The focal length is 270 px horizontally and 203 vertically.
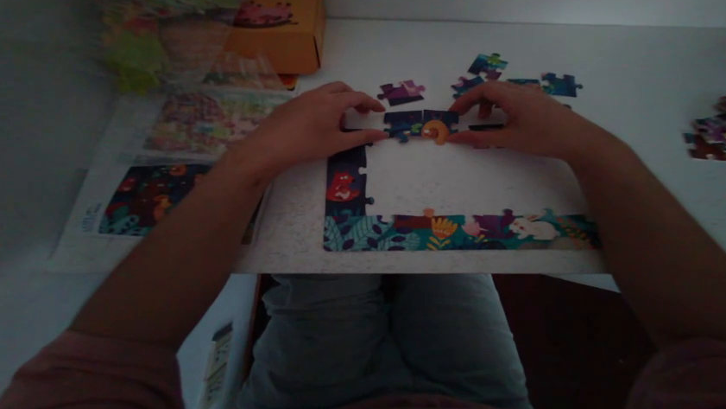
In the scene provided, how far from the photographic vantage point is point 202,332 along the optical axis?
0.62 metres

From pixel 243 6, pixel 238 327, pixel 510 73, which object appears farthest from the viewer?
pixel 238 327

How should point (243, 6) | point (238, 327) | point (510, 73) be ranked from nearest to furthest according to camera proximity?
point (243, 6) → point (510, 73) → point (238, 327)

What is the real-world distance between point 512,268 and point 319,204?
0.22 meters

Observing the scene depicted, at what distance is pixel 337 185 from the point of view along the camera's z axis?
0.975ft

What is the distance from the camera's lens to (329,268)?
0.937 ft

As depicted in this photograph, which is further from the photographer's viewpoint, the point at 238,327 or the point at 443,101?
the point at 238,327

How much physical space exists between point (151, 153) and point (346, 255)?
10.86 inches

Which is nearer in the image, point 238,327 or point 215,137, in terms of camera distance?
point 215,137

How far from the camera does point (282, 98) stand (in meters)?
0.30

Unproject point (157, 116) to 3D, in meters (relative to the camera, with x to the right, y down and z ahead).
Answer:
(-0.249, -0.141, 0.309)

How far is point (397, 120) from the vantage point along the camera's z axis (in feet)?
1.00

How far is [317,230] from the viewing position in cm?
29.3

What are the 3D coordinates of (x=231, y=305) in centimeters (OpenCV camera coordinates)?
(-32.5, 32.2, 73.5)

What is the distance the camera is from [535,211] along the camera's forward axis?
11.66 inches

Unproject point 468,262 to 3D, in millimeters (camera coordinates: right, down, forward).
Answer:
(109, 77, 291)

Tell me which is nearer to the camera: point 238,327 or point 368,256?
point 368,256

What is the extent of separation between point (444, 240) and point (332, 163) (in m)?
0.16

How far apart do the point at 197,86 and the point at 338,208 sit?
24.1 cm

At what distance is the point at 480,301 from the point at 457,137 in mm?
325

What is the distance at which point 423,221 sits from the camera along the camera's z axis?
0.959ft

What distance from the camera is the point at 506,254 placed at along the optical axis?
0.952ft

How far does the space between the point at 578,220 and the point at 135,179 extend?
49.0 centimetres
